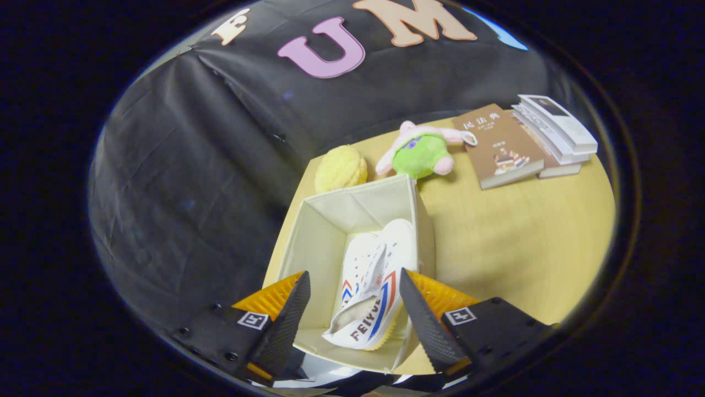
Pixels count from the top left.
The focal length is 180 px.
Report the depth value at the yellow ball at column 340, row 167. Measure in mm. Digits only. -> 474
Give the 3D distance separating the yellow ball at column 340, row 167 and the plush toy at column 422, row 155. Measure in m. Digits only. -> 0.222
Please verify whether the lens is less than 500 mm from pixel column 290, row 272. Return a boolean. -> true
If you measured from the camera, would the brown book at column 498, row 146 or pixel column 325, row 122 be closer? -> brown book at column 498, row 146
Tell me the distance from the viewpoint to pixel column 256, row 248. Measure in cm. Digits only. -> 68.4
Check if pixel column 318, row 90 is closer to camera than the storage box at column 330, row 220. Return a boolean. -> false
